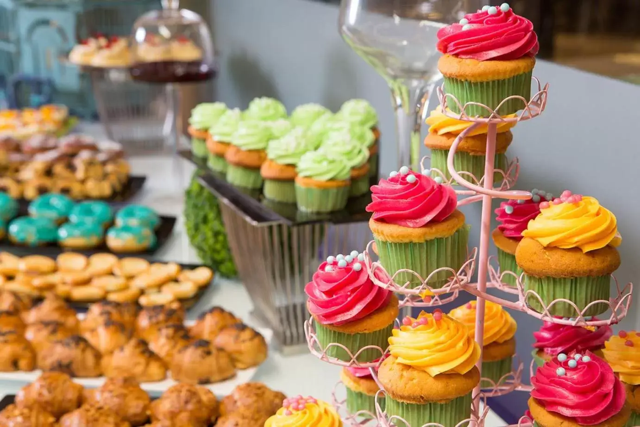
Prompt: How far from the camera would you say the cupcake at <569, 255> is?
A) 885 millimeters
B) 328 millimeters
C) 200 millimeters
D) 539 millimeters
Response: A

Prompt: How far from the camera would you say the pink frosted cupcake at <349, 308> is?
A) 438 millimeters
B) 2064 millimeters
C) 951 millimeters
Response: C

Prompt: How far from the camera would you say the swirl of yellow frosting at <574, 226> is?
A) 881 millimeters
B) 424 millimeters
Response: A

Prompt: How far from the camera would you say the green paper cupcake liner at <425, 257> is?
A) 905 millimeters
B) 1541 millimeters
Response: A

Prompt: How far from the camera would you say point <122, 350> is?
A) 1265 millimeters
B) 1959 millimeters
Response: A

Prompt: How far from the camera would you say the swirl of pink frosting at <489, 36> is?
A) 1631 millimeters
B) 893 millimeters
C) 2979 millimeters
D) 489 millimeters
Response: B

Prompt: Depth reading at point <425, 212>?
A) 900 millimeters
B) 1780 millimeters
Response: A

